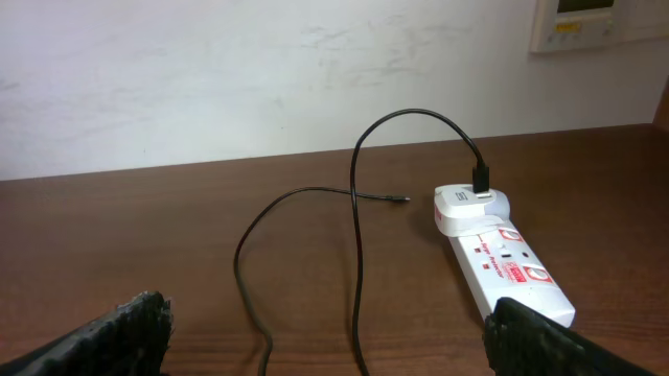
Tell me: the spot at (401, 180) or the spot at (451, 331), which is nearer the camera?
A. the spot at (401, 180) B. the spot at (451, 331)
B

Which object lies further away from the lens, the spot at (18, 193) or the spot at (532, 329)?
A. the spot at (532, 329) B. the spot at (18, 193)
B

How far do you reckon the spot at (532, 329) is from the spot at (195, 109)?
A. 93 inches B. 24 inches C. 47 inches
B

